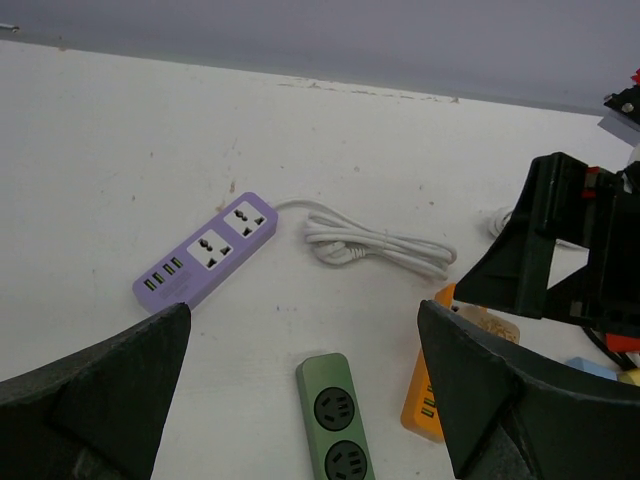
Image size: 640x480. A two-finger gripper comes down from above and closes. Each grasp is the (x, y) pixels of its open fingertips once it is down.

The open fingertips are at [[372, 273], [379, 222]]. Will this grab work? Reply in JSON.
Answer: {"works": true}

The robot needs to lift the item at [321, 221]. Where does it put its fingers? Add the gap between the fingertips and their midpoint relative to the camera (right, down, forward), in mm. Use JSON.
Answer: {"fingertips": [[371, 267], [382, 228]], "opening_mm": 55, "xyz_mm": [59, 5, 454]}

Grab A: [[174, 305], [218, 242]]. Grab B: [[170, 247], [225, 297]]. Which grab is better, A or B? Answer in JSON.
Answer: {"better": "B", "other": "too_narrow"}

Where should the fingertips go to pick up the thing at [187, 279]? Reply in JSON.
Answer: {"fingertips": [[182, 238], [260, 263]]}

